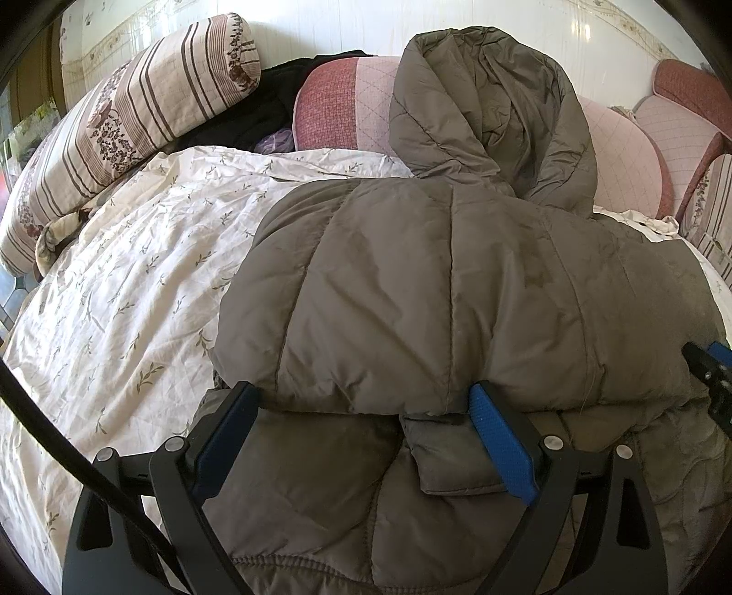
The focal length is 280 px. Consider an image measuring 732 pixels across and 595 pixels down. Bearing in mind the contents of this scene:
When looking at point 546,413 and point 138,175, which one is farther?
point 138,175

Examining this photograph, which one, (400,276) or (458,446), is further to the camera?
(400,276)

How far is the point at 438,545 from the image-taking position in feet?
0.26

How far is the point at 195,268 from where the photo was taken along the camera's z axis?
0.780 feet

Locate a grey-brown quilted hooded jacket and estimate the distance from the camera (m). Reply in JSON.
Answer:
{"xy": [411, 283], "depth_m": 0.121}

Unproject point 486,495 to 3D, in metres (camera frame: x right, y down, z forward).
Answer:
(0.050, 0.077, 0.089)

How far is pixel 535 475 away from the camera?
57 mm

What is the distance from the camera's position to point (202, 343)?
181 millimetres

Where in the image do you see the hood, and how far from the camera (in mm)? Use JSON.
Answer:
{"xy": [494, 114], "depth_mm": 266}

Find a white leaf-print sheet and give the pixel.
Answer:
[114,297]

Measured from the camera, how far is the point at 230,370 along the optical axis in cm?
12.5

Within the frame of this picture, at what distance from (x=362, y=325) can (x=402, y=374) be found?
26 mm

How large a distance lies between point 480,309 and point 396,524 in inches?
3.76

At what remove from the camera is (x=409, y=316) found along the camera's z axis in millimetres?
114

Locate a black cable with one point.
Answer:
(68, 457)

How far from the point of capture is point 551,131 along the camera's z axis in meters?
0.26

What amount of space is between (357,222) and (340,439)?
11.6 centimetres

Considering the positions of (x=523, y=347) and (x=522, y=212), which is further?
(x=522, y=212)

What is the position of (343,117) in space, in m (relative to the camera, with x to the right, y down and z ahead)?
(-0.029, -0.268, 0.334)

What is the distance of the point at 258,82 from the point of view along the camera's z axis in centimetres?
33.5

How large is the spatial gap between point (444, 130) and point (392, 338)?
0.26 metres
